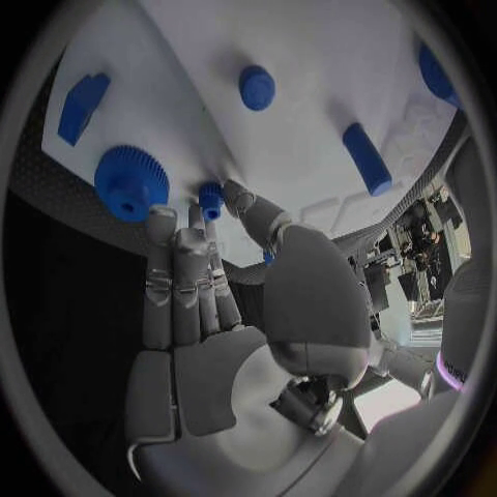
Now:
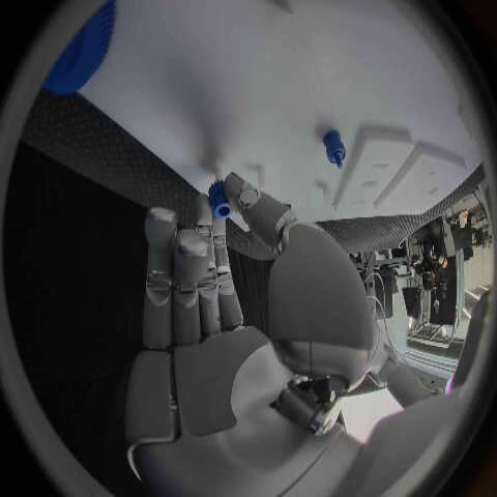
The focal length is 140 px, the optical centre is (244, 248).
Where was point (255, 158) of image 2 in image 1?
[244, 235]
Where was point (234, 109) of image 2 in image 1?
[231, 220]
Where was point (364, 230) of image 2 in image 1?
[336, 245]
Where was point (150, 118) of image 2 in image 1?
[184, 226]
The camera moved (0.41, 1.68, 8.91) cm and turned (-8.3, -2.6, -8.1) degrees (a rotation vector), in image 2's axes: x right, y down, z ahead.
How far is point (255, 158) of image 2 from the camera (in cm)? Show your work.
In image 1: (244, 235)
Lens distortion: too large to triangulate
Depth by eye ~ 10.8 cm
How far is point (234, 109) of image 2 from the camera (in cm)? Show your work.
In image 1: (231, 220)
Lens distortion: too large to triangulate
Depth by eye ~ 6.9 cm
